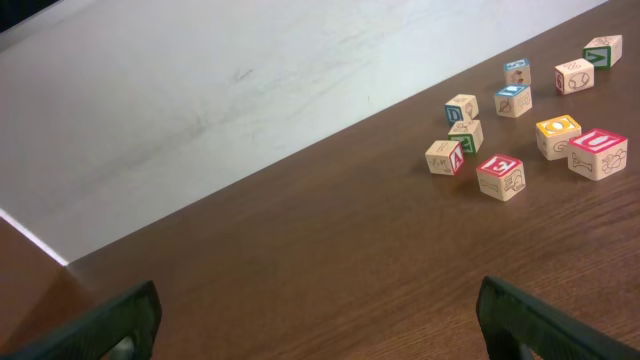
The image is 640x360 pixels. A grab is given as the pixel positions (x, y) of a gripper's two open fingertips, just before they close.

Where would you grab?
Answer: [[488, 111], [541, 100]]

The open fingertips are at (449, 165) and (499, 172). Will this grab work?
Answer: No

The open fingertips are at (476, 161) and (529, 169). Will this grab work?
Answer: No

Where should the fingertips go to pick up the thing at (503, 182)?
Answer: [[473, 204], [532, 164]]

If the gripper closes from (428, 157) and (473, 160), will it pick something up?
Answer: Yes

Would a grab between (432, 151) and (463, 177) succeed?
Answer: Yes

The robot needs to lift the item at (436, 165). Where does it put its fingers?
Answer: [[419, 167], [469, 167]]

